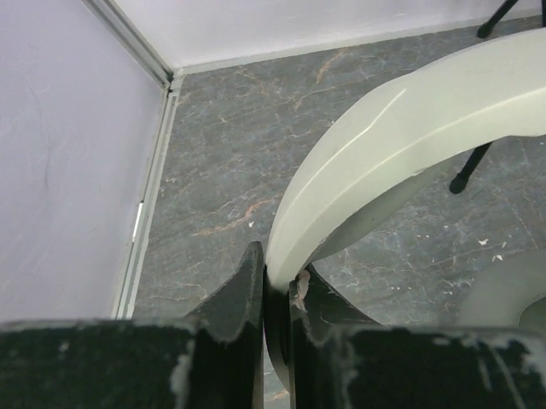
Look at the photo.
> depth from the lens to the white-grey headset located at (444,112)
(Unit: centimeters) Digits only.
7.5
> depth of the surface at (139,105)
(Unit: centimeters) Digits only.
72.8
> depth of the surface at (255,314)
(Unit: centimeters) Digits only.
8.2
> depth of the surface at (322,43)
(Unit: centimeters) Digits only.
64.9
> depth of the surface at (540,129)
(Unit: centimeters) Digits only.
7.0
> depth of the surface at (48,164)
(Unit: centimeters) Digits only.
54.1
